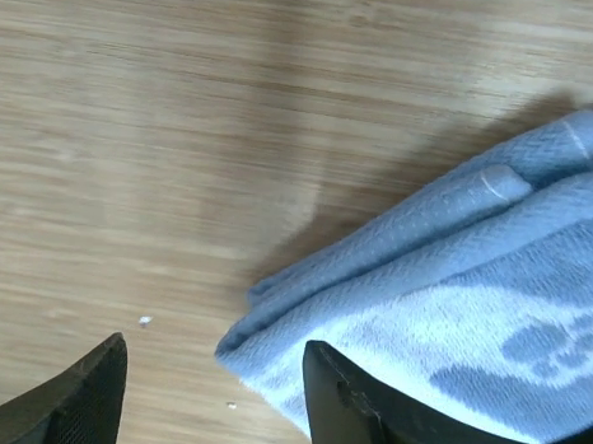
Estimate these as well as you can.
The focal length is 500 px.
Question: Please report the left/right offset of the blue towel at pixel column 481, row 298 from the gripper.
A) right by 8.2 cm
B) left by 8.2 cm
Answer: A

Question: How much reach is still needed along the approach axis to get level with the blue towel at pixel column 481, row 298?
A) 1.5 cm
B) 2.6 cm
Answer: A

